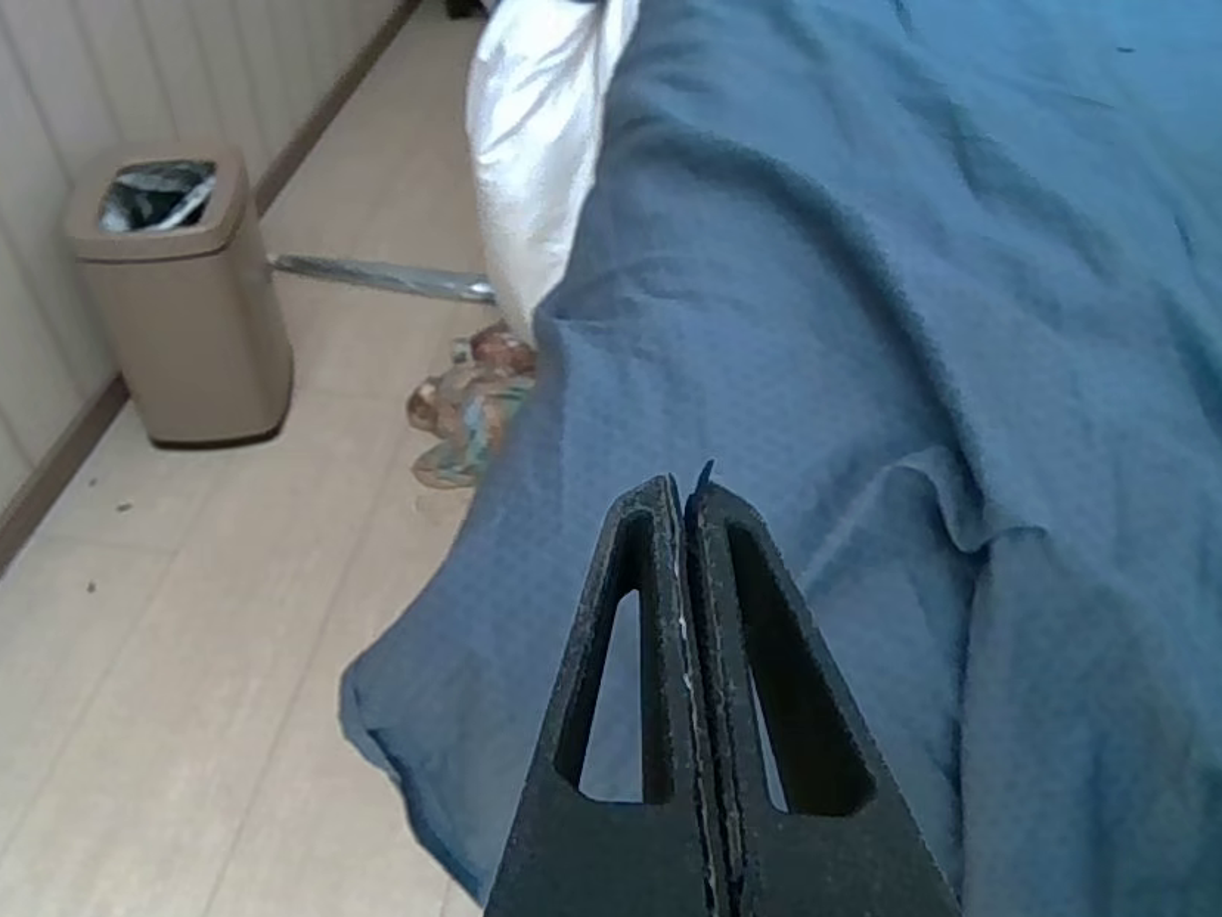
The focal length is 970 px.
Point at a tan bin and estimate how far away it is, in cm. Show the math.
Location: (185, 278)
Edge pixels: (141, 144), (216, 445)
Apparent size = √((216 - 141)² + (445 - 144)²) = 310 px
Physical size ≈ 34.1 cm
Distance from the camera = focal length · physical size / apparent size = 970 · 34.1 / 310 = 106.7 cm
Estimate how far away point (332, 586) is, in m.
1.032
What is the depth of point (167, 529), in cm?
107.3
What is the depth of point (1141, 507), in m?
0.344
